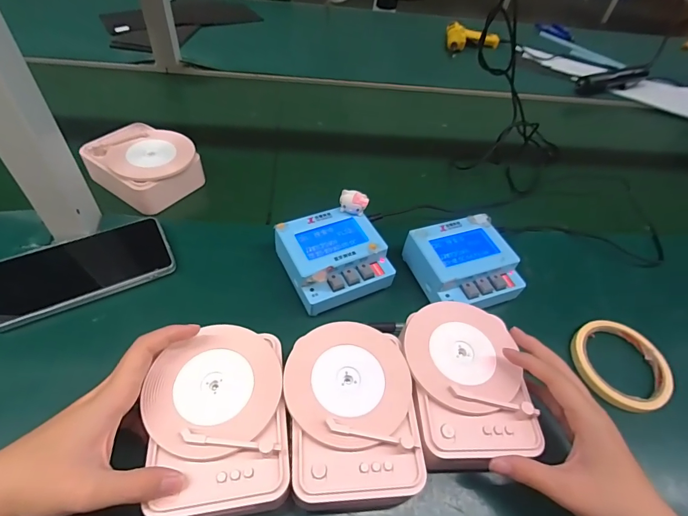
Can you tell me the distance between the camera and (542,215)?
0.555 meters

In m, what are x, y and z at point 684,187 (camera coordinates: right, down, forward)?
(0.764, -0.158, 0.856)

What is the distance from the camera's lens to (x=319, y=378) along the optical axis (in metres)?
0.305

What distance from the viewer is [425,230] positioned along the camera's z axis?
0.428 metres

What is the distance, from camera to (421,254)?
408mm

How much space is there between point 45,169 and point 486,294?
44.3cm

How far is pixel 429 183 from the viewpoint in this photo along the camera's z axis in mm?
584

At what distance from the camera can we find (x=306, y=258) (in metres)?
0.387

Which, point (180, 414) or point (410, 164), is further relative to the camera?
point (410, 164)

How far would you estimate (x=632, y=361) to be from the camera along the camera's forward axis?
0.402 metres

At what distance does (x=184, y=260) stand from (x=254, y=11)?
0.791 meters

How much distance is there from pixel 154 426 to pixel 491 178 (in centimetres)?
54.9

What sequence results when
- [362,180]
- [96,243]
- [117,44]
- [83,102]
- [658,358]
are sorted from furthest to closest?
[117,44] → [83,102] → [362,180] → [96,243] → [658,358]

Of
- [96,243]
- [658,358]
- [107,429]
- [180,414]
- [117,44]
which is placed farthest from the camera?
[117,44]

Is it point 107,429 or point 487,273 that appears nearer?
point 107,429

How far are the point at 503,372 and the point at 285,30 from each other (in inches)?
36.44

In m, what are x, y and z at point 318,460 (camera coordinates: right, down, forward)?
(-0.018, 0.144, 0.272)

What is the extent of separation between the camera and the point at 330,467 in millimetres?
271

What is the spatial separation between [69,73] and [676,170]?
1228 mm

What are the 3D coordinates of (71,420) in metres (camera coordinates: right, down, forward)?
(-0.174, 0.104, 0.243)

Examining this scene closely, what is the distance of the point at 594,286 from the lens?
45.1 centimetres

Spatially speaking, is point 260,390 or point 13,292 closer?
point 260,390

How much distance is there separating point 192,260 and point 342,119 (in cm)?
39.8
